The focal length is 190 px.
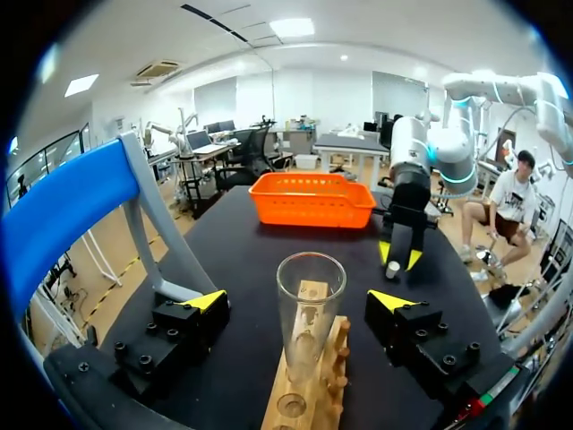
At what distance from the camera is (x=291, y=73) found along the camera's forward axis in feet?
12.53

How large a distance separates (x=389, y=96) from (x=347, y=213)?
5.31 metres

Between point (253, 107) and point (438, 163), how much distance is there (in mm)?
5366

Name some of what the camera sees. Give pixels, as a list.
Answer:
- test tube (310, 310)
- wooden rack (303, 391)

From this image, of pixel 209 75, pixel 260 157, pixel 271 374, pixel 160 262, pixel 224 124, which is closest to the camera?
pixel 271 374

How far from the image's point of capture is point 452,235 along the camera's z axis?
162.2 centimetres

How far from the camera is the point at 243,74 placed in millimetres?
3955

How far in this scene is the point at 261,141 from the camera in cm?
175.4

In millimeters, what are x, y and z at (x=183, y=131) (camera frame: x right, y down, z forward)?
(-1753, -1448, 2333)

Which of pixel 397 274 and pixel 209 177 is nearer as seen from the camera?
pixel 397 274

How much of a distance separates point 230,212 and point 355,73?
519.9 centimetres

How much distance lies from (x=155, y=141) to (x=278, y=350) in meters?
5.50

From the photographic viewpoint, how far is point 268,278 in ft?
1.05

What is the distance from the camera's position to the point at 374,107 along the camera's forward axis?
13.145ft

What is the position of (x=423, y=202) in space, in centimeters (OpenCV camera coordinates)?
(22.8, -3.7, 28.1)

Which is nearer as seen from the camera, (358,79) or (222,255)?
(222,255)

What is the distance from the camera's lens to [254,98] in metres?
4.33

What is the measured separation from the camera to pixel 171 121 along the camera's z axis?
4.06 meters
